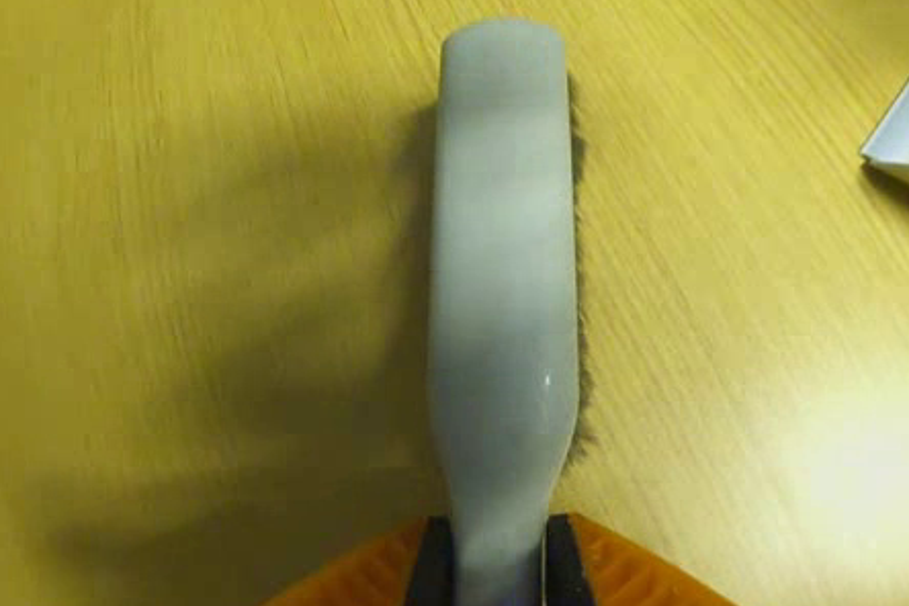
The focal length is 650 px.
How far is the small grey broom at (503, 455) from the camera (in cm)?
13.4
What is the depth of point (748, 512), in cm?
16.6
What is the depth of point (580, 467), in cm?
18.0
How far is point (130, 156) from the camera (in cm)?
24.9
